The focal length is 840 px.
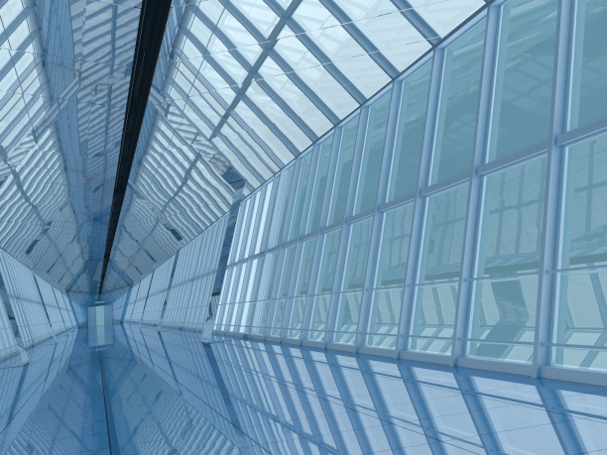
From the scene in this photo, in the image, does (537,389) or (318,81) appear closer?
(537,389)

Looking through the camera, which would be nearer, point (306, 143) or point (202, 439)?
point (202, 439)

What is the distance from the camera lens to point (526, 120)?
3813 cm

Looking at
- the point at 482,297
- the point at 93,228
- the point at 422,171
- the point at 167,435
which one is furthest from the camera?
the point at 482,297

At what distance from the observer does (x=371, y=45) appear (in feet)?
37.6

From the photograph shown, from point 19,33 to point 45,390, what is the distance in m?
7.17

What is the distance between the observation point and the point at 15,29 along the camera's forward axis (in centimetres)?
820

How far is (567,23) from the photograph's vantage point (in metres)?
9.01

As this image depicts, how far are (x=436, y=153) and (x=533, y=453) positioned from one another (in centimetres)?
2969

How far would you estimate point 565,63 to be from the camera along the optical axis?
29.3 ft

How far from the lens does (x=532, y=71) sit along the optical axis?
130ft

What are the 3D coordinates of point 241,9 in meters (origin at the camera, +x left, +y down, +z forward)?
(0.61, -2.11, 8.02)

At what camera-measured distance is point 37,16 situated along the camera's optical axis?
7.75 meters

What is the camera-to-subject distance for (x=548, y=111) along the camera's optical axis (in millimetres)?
39178

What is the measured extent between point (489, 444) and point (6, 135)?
34.2ft

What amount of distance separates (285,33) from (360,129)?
7491mm

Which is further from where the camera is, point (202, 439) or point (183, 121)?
point (183, 121)

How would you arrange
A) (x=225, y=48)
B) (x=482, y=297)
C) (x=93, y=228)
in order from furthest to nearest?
(x=482, y=297), (x=93, y=228), (x=225, y=48)

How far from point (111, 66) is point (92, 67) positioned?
26 cm

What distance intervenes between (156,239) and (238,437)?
105 feet

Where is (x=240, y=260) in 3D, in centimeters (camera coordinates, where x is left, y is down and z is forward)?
(177, 84, 2463)

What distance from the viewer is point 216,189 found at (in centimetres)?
2480

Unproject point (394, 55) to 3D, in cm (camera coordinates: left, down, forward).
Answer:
(-140, -261, 1267)
